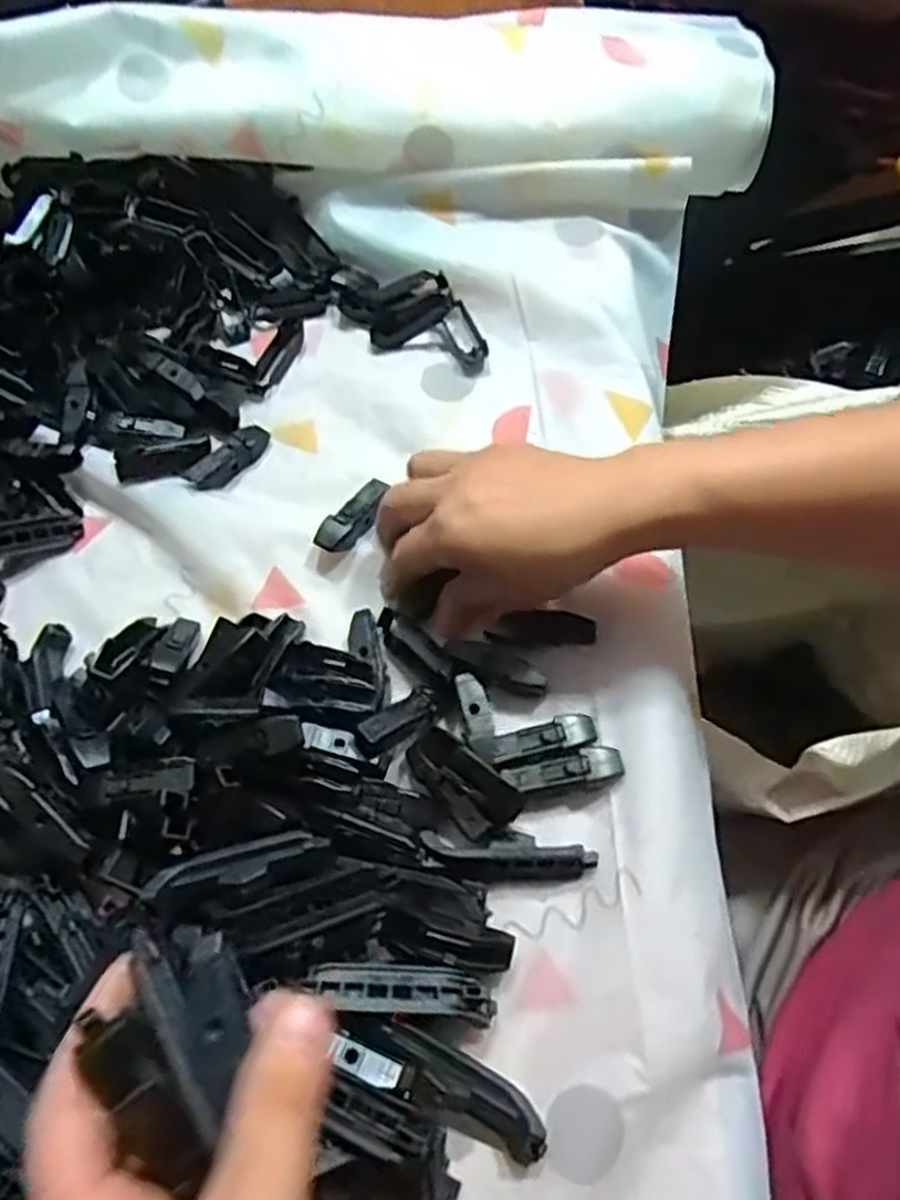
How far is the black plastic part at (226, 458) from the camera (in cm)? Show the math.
Opposite edges: (194, 489), (266, 430)
Actual size ≈ 5.4 cm
Size in the image = √((266 - 194)² + (489 - 430)²) = 93 px
Focal length ≈ 800 px
Depth = focal length · actual size / size in the image = 800 · 5.4 / 93 = 46.5 cm
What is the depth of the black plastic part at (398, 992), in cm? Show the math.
Opposite edges: (302, 982), (495, 1003)
Actual size ≈ 7.6 cm
Size in the image = √((495 - 302)² + (1003 - 982)²) = 194 px
Depth = focal length · actual size / size in the image = 800 · 7.6 / 194 = 31.3 cm
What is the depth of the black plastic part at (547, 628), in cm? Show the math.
Opposite edges: (485, 631), (596, 631)
Actual size ≈ 5.4 cm
Size in the image = 596 - 485 = 111 px
Depth = focal length · actual size / size in the image = 800 · 5.4 / 111 = 38.9 cm
